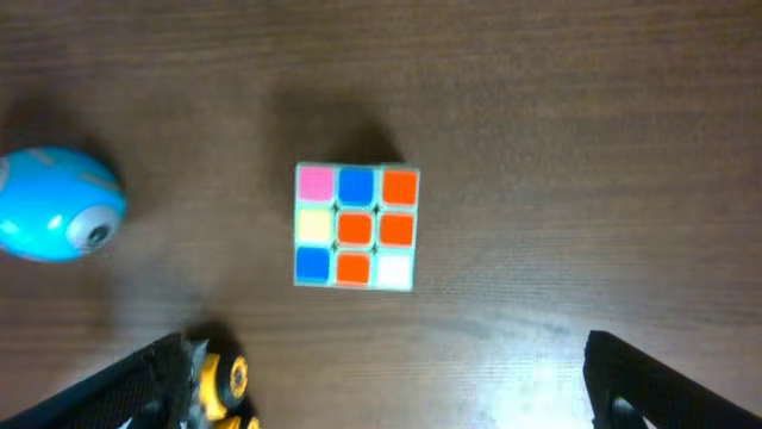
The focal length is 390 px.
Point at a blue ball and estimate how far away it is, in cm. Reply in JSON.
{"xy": [62, 197], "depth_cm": 18.5}
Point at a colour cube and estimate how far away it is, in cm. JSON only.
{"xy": [355, 216], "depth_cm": 17.5}
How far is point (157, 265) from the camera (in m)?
0.241
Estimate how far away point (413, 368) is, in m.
0.247
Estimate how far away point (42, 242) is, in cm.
18.6
